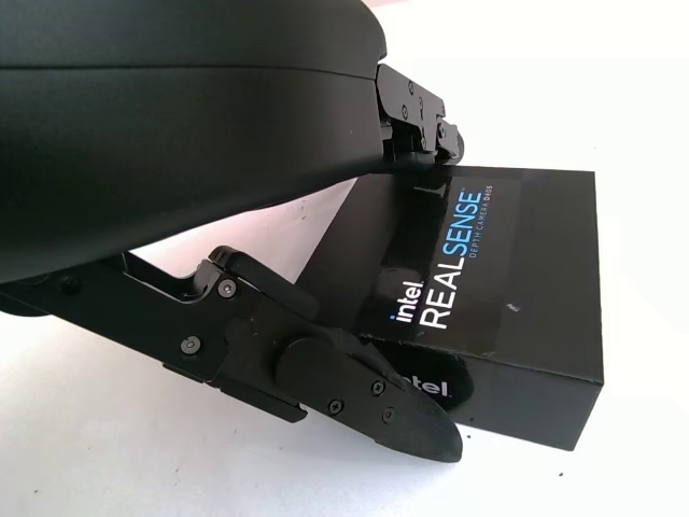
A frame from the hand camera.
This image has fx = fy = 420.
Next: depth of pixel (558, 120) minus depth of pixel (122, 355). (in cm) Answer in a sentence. Pixel (558, 120) is farther from the camera than pixel (122, 355) by 4.6 cm.
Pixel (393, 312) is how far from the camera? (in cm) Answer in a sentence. Pixel (393, 312) has a depth from the camera of 13.1 cm.
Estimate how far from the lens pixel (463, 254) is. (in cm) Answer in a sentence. From the viewpoint of this photo, pixel (463, 254) is 14.3 cm away.
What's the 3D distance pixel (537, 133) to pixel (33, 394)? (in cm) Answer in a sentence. As the crow flies, pixel (537, 133) to pixel (33, 394) is 30.3 cm.
